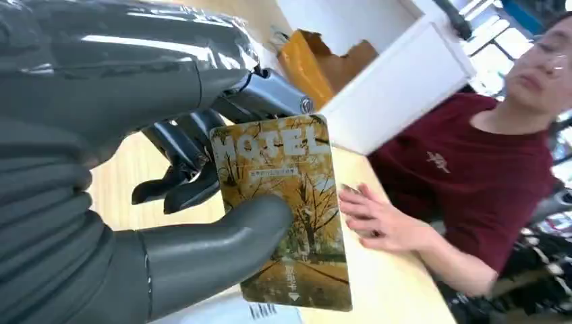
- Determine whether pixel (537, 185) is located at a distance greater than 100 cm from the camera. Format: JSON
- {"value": false}
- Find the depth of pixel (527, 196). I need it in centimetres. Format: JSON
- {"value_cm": 53}
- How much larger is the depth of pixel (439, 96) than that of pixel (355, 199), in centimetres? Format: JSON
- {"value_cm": 10}
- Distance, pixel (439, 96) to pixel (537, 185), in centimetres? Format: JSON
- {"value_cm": 25}
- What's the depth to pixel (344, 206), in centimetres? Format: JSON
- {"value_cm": 42}
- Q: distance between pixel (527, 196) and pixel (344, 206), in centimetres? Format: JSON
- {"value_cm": 38}
